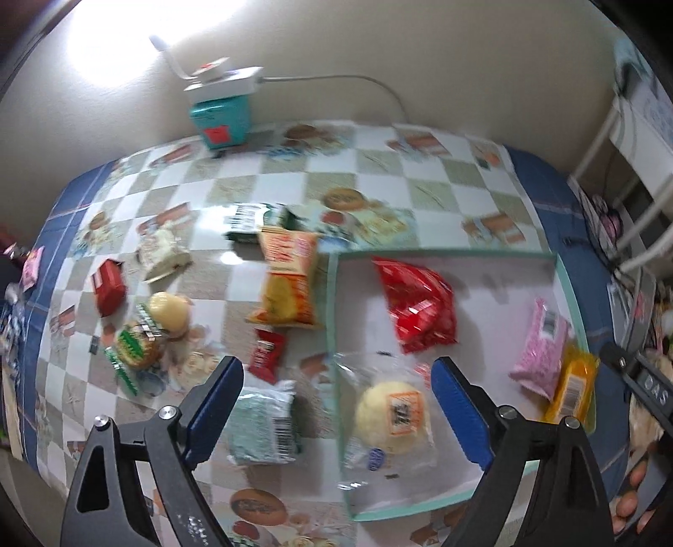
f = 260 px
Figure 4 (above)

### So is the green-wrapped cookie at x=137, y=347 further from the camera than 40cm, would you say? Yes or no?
no

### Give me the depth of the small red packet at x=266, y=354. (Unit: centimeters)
20.8

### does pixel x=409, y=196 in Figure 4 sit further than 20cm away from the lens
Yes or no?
yes

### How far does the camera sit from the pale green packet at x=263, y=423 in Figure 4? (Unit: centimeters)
17.1

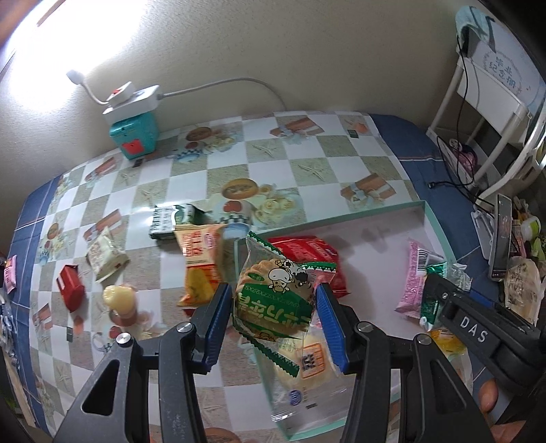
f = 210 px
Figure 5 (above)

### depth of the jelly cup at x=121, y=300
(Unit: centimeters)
19.5

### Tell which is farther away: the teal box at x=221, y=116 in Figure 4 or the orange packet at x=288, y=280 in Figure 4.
teal box

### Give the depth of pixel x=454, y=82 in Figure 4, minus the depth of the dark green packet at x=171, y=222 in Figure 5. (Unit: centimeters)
5.2

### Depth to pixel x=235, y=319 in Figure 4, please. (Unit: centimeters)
23.5

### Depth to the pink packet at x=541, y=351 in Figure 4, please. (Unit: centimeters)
18.3

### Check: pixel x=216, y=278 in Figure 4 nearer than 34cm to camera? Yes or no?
yes

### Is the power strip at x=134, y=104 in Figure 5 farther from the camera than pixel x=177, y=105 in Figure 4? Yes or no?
no

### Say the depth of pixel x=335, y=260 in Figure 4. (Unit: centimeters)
22.5

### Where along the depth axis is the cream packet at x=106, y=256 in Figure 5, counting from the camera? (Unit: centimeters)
22.5

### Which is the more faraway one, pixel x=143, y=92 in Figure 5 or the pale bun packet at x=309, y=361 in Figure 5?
pixel x=143, y=92 in Figure 5

